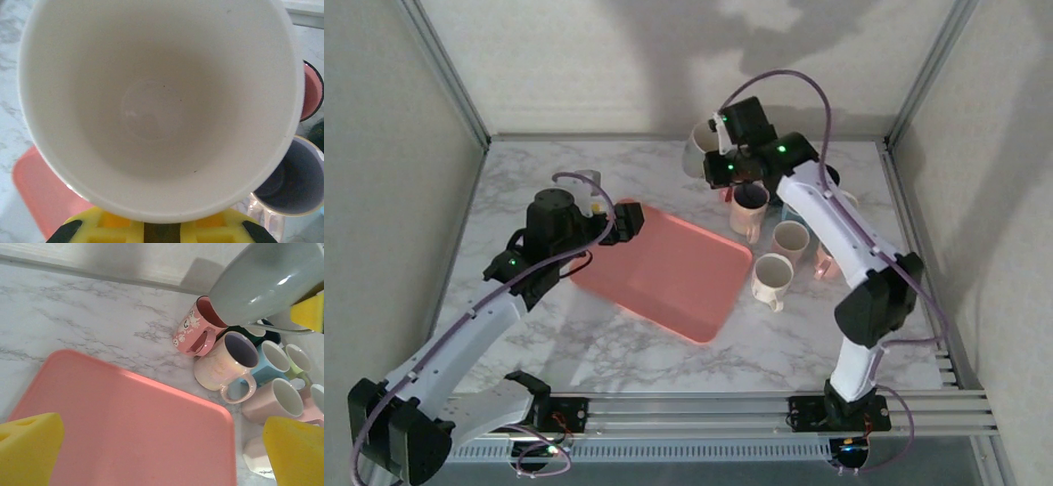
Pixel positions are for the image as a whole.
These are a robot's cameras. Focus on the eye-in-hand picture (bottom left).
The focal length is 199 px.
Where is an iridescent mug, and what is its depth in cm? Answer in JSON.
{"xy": [228, 365], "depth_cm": 37.1}
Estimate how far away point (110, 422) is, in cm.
32.8
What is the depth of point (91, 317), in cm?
42.4
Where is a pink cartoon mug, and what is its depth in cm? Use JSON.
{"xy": [195, 329], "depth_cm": 40.8}
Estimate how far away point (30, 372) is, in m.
0.319
